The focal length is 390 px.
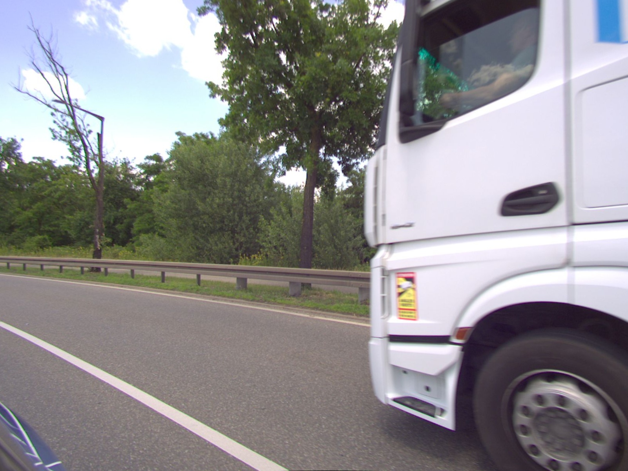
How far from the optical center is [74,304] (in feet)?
38.9

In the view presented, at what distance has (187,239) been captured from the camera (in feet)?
68.6

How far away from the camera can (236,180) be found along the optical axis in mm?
19434

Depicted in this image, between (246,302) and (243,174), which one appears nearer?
(246,302)

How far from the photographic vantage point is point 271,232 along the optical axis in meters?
21.3

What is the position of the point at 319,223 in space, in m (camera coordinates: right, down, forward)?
(0.23, -0.48, 16.73)

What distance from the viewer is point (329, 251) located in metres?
16.5

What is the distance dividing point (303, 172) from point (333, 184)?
5.40ft

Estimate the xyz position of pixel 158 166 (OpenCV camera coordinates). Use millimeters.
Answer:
(-13294, -5789, 34299)

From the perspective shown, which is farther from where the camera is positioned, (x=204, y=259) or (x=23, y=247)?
(x=23, y=247)

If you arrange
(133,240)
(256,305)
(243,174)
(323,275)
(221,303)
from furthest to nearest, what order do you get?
(133,240) → (243,174) → (323,275) → (221,303) → (256,305)

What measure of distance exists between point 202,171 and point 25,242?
36.8m

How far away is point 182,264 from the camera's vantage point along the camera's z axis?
846 inches

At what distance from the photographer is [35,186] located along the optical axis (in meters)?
46.2

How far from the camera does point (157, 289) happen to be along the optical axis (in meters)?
14.7

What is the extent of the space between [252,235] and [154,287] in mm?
6139

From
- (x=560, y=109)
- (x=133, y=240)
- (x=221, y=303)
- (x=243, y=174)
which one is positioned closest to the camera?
(x=560, y=109)

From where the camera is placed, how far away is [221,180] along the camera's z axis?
759 inches

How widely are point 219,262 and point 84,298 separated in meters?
6.59

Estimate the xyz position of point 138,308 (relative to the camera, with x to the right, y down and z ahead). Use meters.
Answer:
(-4.69, 1.90, 10.73)

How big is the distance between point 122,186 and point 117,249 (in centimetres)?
697

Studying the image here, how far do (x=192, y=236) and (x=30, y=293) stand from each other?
275 inches
